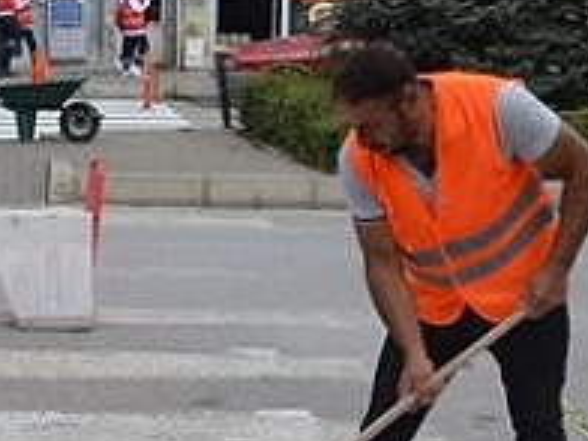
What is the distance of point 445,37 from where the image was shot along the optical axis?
57.8 feet

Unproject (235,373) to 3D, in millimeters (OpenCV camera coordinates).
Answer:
(-263, 692, 8146)

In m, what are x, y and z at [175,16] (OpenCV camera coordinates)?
(-2.11, -3.62, 32.11)

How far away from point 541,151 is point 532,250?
318 mm

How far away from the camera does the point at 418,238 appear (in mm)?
4912

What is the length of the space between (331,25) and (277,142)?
1.30m

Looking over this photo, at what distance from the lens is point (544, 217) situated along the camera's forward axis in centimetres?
496

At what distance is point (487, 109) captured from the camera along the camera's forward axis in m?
4.77

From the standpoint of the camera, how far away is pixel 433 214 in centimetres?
485

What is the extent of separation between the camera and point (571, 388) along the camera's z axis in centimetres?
816

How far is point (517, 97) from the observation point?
15.6ft

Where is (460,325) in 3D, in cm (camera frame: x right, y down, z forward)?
(45, 29, 504)

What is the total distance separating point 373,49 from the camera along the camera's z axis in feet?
15.5

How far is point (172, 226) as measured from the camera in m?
13.5
